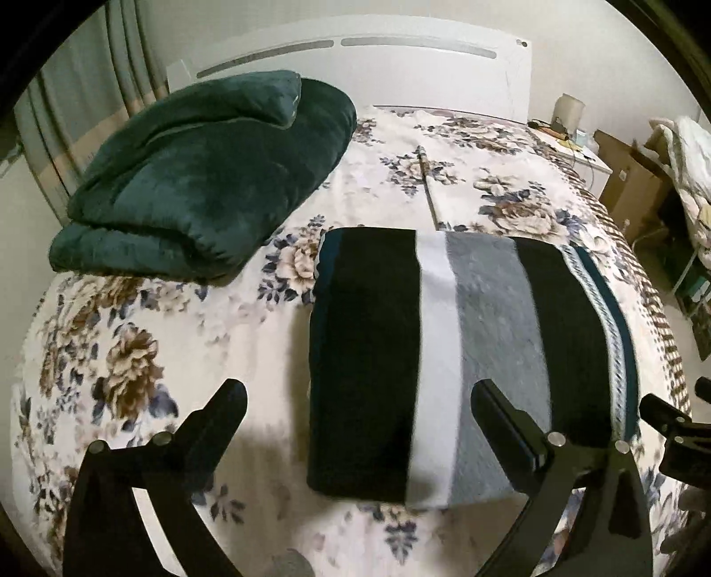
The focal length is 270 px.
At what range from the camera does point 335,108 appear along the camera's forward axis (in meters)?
0.62

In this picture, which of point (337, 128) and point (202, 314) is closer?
point (202, 314)

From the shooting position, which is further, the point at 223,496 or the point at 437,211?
the point at 437,211

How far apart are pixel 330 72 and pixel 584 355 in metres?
1.23

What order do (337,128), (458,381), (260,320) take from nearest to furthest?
(458,381)
(260,320)
(337,128)

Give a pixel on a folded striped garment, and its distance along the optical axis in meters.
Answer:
(467, 346), 0.168 meters

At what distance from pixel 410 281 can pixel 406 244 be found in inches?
1.58

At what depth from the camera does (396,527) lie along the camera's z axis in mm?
189

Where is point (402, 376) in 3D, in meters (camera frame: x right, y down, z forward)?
(0.028, 0.048, 0.166)

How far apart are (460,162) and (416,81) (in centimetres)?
62.6

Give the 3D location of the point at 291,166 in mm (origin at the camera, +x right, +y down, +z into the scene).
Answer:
(-117, -237, 430)

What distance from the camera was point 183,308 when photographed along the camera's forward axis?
342 millimetres

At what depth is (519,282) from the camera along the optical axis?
0.625 ft

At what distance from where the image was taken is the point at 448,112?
34.76 inches

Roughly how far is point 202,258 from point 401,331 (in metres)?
0.31

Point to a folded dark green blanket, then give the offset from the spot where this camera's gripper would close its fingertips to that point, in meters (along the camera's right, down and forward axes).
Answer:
[209, 178], offset (-0.220, -0.217, 0.202)

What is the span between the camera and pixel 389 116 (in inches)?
32.26

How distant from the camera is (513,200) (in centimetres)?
48.7

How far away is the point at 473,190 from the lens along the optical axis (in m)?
0.51

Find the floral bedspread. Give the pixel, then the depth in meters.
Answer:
(133, 337), 0.309 meters

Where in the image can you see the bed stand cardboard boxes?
(631,178)

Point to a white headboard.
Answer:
[378,62]
